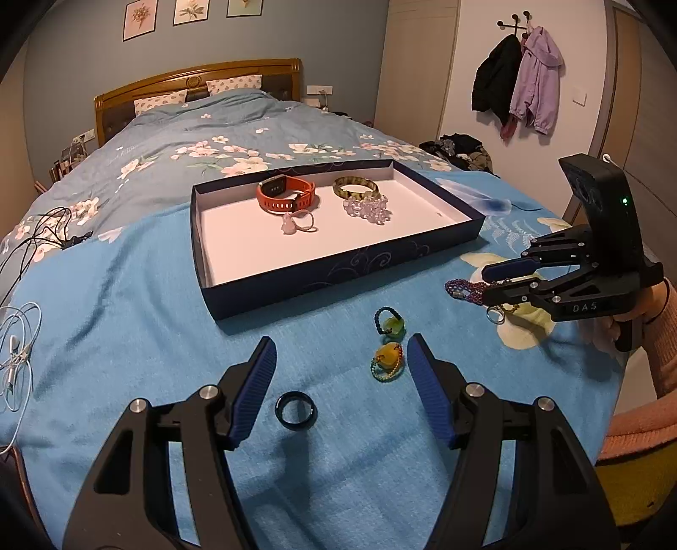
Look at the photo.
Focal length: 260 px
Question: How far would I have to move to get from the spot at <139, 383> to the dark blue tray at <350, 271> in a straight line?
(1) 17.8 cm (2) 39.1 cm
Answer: 1

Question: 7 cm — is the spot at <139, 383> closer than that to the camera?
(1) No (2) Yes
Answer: 1

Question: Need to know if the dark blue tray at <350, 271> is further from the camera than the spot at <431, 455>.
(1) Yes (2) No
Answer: 1

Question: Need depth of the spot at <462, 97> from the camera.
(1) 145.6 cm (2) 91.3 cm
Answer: 1

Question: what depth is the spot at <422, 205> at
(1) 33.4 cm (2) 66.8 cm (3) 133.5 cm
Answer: 1

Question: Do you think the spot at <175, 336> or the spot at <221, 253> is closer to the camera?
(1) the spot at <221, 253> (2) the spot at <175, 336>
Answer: 2

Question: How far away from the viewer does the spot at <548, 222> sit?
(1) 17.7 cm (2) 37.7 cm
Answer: 2

